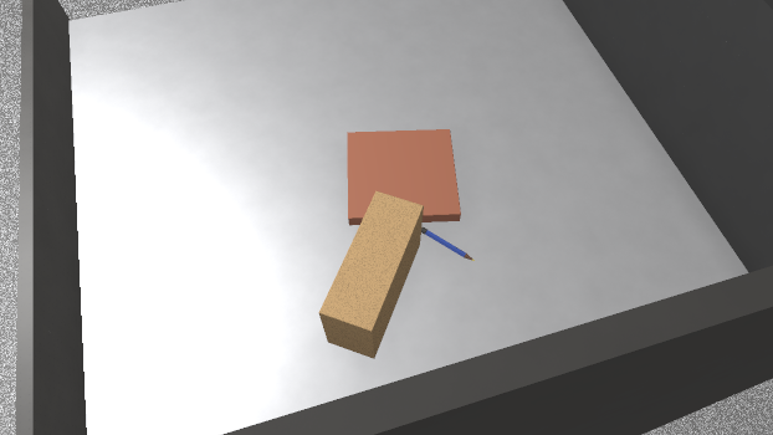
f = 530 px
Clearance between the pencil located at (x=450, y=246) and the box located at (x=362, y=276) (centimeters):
2.1
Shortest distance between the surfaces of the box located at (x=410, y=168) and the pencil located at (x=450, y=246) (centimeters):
1.3
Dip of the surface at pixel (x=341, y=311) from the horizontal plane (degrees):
1
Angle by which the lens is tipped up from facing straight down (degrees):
33
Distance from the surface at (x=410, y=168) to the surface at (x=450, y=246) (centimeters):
17.2
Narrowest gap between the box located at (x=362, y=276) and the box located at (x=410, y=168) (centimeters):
1.5
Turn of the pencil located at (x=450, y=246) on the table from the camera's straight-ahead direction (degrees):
54
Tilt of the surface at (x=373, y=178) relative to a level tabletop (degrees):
0
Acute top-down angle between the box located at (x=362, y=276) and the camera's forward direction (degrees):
21
